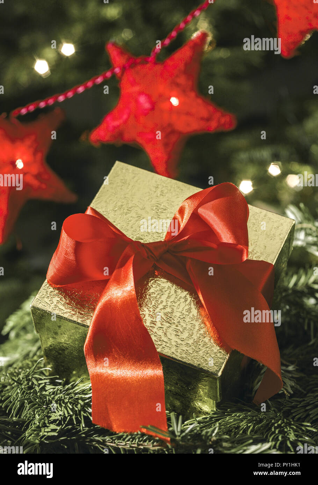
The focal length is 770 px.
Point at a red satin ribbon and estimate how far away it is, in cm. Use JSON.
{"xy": [183, 261], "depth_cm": 36.5}
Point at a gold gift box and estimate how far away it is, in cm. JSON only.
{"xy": [157, 295], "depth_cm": 36.4}
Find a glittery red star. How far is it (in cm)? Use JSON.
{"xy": [161, 104], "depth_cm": 42.8}
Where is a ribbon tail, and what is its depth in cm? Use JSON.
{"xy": [124, 357], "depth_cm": 34.9}
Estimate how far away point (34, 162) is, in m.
0.441
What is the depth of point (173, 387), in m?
0.359
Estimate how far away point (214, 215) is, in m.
0.356
